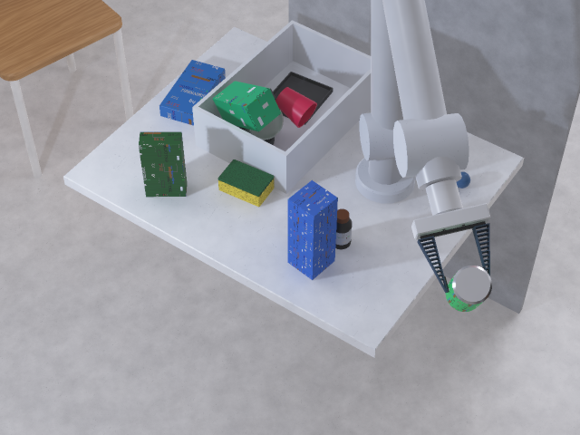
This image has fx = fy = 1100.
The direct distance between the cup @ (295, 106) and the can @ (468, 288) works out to 2.6 ft.
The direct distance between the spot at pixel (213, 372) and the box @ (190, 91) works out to 3.1 ft.
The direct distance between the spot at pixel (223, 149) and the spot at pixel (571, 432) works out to 4.4 ft.
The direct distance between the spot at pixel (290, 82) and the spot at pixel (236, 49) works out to 0.6 ft.
